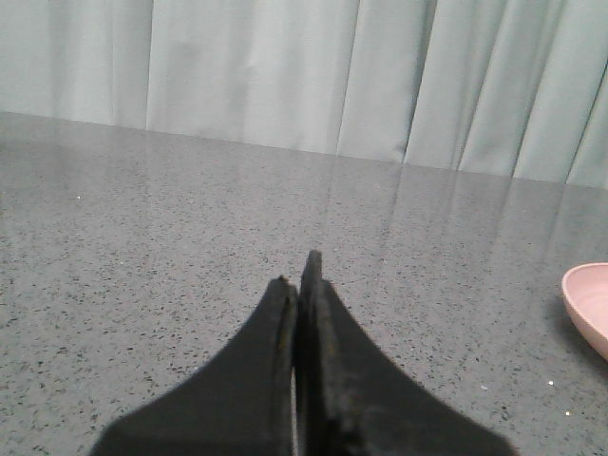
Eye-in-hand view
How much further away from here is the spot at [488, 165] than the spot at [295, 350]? The spot at [488, 165] is 70 cm farther back.
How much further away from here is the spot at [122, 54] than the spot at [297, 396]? The spot at [122, 54] is 64 cm farther back.
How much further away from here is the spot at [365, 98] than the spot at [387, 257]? The spot at [365, 98] is 34 cm farther back.
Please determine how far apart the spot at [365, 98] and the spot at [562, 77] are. The distance is about 31 cm.
